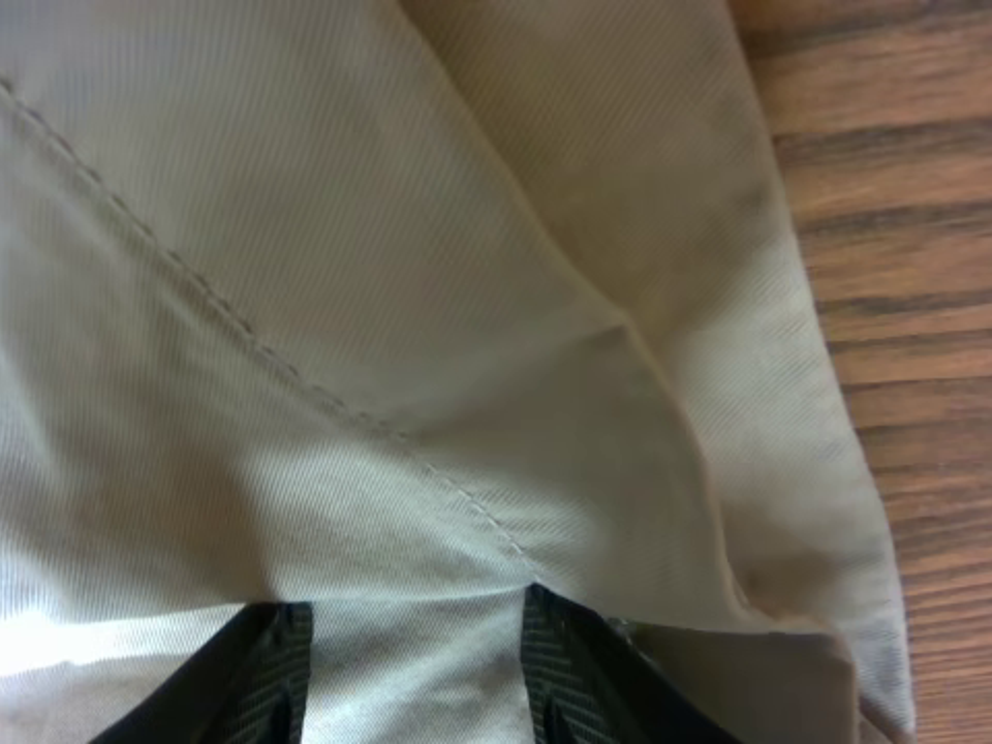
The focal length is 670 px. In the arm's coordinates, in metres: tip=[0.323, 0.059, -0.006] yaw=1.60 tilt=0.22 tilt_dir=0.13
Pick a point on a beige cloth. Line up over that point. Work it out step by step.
Beige cloth: at (286, 298)
Where the gripper would land: (414, 615)
Error right in the image ≈ -0.013 m
Error up in the image ≈ 0.051 m
Image right, in the arm's axes = (cos(yaw), sin(yaw)) = (cos(1.60), sin(1.60)) = (-0.029, 1.000)
Image up, in the arm's axes = (-sin(yaw), cos(yaw)) = (-1.000, -0.029)
Move = error right × image right + error up × image up = -0.013 × (-0.029, 1.000) + 0.051 × (-1.000, -0.029) = (-0.051, -0.014) m
New position = tip + move = (0.323, 0.059) + (-0.051, -0.014) = (0.272, 0.045) m
Length of the move = √((-0.051)² + (-0.014)²) = 0.053 m
Lined up before moving (within 0.02 m)? 0.053 ≥ 0.02, so no
